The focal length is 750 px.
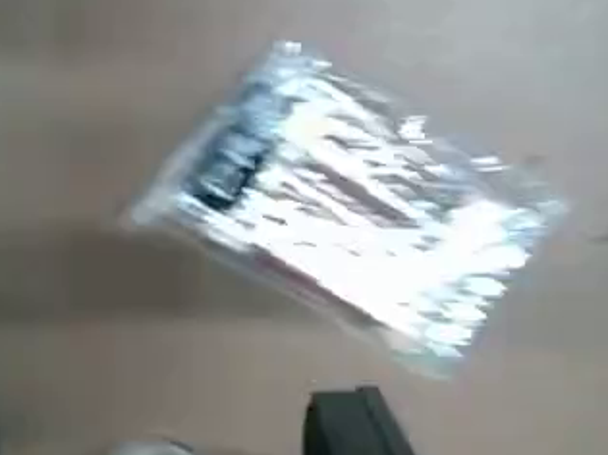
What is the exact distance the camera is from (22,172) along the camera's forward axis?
0.769 ft

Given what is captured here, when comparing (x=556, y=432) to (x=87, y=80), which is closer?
(x=87, y=80)

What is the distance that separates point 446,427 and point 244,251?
3.80 inches

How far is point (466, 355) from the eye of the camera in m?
0.269

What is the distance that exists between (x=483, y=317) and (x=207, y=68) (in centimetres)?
12.5

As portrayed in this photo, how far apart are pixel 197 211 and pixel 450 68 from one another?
0.092 metres

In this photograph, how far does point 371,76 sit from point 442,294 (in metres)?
0.078

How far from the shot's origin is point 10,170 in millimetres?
234

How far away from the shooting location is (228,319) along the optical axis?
0.257 m

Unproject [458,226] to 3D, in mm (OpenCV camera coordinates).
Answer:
(49, -1, 254)

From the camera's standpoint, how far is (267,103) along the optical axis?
236mm

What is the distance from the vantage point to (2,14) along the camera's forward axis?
0.718ft

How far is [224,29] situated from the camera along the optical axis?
0.227m

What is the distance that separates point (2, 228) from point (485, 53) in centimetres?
16.6

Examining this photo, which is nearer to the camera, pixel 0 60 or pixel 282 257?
pixel 0 60

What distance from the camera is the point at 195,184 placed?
24.1 centimetres

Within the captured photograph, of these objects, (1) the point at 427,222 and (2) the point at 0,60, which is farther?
(1) the point at 427,222

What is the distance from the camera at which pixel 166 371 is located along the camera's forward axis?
0.854 ft

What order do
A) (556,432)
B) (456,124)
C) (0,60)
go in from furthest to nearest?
(556,432), (456,124), (0,60)

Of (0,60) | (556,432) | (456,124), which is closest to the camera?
(0,60)

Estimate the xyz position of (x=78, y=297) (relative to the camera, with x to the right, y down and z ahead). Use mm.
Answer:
(-77, 24, 249)

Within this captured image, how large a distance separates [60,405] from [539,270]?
6.72 inches

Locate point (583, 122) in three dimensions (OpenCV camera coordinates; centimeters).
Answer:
(8.7, -3.4, 24.8)
